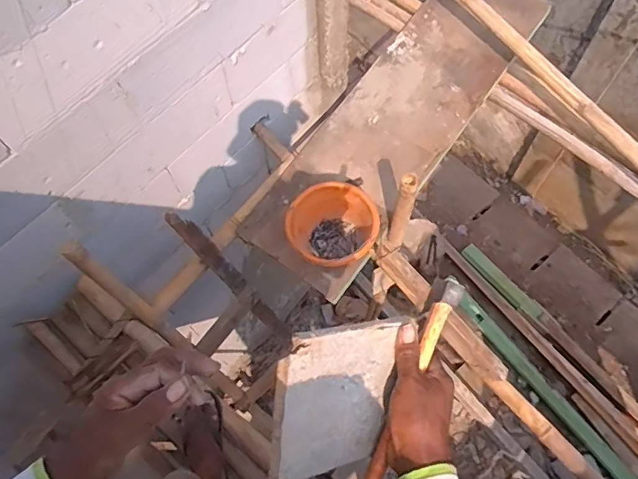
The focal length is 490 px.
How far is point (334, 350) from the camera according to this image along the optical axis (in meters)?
0.45

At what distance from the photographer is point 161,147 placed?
5.248 feet

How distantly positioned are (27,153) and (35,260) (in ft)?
1.25

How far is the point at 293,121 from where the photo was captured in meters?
2.18

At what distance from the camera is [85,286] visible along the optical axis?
159.0 centimetres

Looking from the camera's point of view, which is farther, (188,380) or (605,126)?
(605,126)

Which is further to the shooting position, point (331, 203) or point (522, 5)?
point (522, 5)

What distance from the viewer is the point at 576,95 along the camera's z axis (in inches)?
62.92

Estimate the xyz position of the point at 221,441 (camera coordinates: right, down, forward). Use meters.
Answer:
(-0.085, 0.175, 0.422)

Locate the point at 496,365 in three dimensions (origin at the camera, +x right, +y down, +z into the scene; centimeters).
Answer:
(53.0, 37.6, 145.6)

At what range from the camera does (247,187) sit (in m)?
2.19

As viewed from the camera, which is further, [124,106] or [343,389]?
[124,106]

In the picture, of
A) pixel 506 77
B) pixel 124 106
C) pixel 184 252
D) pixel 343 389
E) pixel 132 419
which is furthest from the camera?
pixel 184 252

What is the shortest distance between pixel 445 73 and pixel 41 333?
167.0 centimetres

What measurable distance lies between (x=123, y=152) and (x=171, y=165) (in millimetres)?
243

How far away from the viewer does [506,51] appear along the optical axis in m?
1.76

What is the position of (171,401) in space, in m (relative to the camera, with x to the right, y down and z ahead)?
(-0.122, 0.134, 0.402)

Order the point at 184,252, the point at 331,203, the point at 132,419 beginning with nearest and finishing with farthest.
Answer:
the point at 132,419 < the point at 331,203 < the point at 184,252

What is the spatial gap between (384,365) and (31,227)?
1.25 meters

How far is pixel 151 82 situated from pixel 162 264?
2.575 ft

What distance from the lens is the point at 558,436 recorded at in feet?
4.58

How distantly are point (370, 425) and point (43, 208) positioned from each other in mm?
1231

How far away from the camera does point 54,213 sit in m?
1.40
